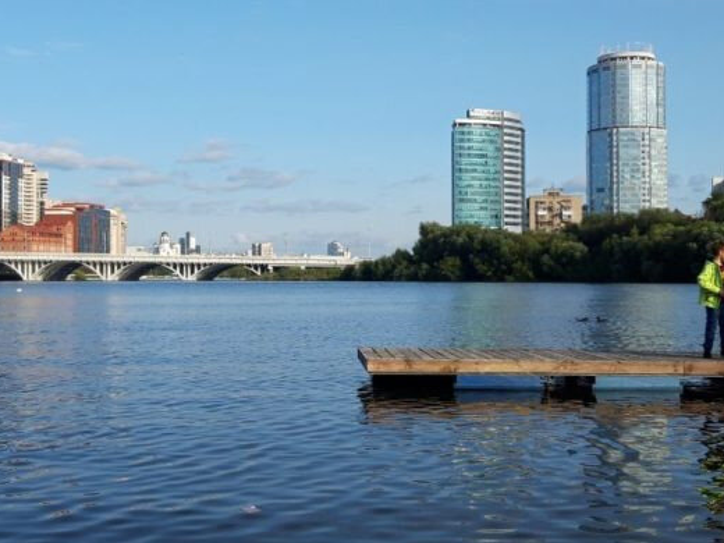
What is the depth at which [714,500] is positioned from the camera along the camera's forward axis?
12.5 m

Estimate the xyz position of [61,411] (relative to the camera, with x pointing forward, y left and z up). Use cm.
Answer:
(2116, 596, -278)

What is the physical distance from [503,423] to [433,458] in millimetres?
3822

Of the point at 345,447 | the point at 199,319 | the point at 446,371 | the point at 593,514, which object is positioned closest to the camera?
the point at 593,514

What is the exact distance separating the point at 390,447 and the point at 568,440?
2.81m

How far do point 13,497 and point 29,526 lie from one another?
1.72 meters

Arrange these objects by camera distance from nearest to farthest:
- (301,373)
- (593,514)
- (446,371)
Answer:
(593,514)
(446,371)
(301,373)

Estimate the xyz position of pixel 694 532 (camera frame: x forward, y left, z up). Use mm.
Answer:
(10929, -3288, -2597)

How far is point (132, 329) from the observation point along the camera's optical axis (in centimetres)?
5207

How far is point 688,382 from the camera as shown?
2441 cm

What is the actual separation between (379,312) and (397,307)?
8832mm

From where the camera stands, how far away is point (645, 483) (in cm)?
1349

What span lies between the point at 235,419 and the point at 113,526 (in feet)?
28.2

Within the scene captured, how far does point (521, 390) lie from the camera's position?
2414 centimetres

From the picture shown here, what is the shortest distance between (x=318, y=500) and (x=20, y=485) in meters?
3.99

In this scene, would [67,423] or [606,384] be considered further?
[606,384]

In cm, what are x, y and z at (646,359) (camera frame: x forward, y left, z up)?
(2282, -590, -185)

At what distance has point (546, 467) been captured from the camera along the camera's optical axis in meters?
14.6

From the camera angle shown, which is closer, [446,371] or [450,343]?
[446,371]

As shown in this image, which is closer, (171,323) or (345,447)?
(345,447)

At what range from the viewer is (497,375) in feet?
78.9

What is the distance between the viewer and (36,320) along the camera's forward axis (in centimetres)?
5919

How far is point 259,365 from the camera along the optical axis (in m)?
31.9
